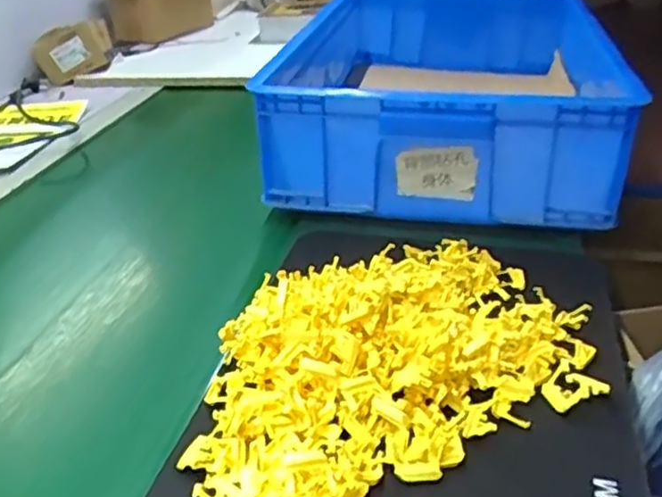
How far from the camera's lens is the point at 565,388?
0.48 metres

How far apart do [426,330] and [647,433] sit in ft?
0.65

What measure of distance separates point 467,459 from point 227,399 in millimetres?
163

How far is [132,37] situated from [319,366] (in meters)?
1.26

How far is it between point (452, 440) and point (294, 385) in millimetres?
108

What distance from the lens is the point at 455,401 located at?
471 millimetres

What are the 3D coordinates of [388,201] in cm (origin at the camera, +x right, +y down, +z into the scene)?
(6.0, -4.9, 70.8)

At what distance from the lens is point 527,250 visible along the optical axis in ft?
2.20

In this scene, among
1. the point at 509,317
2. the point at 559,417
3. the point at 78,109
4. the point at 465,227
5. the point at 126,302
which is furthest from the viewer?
the point at 78,109

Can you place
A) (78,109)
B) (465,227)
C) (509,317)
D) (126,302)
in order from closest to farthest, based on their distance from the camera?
(509,317) < (126,302) < (465,227) < (78,109)

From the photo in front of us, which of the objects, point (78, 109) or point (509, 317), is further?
point (78, 109)

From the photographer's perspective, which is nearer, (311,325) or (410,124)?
(311,325)

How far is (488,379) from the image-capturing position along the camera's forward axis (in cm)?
48.8

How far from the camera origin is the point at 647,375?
0.55 m

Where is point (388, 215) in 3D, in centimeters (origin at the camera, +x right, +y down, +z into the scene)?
(6.0, -3.5, 71.6)

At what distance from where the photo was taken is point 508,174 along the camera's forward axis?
0.67 meters

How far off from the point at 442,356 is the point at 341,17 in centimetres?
74.7

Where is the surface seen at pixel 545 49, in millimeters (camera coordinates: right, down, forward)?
(346, -321, 1101)

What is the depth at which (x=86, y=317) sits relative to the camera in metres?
0.62

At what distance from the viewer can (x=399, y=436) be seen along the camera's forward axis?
1.444 ft

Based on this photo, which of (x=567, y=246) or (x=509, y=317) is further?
(x=567, y=246)

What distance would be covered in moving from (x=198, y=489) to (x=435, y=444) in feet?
0.48

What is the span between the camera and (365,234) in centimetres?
70.8
